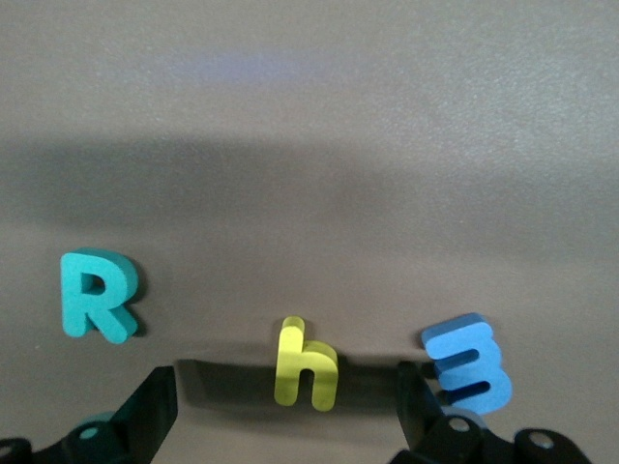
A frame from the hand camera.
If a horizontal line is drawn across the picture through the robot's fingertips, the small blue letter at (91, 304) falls above it.
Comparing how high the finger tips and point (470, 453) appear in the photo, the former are higher.
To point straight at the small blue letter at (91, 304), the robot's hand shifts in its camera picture up.
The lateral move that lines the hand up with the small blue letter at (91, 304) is 0.072 m to the left.
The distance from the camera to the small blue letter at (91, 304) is 0.139 m.
